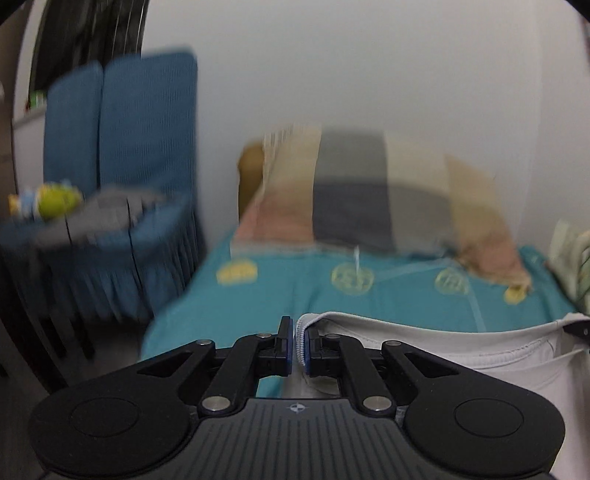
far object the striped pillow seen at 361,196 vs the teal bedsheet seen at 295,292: The striped pillow.
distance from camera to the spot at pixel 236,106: 776 millimetres.
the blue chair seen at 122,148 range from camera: 745 millimetres.
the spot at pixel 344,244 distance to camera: 551 millimetres.
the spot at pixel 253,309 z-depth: 374 millimetres.
